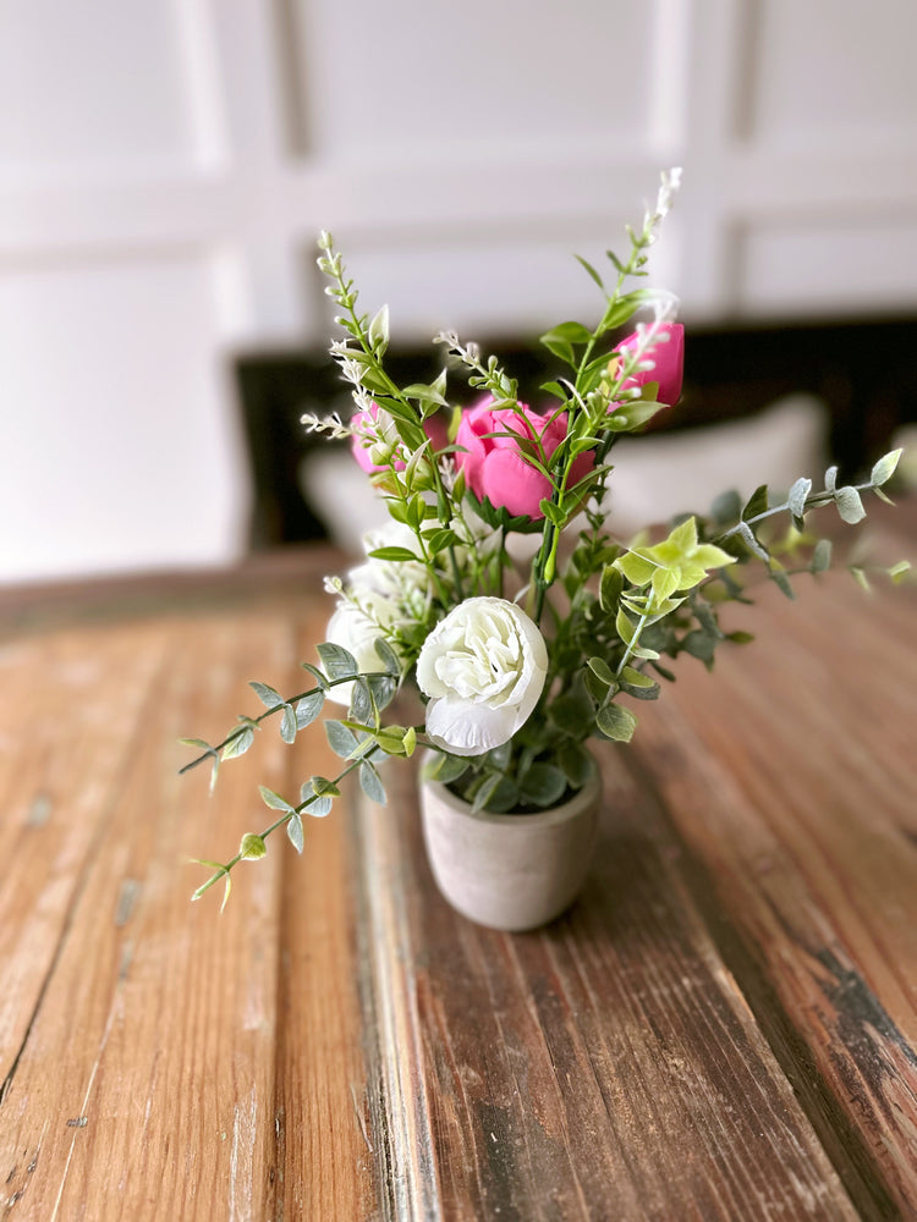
1. How wide does the pink flower @ column 508, row 458 measure?
A. 5 centimeters
B. 10 centimeters
C. 22 centimeters
A
2. Judging by the image, how wide do you think the white flower @ column 481, row 675 is?
A. 2 centimeters
B. 5 centimeters
C. 3 centimeters
D. 8 centimeters
B
3. What distance separates the eucalyptus stem @ column 272, row 713 from the camera?
A. 10 centimeters
B. 5 centimeters
C. 21 centimeters
D. 44 centimeters
D
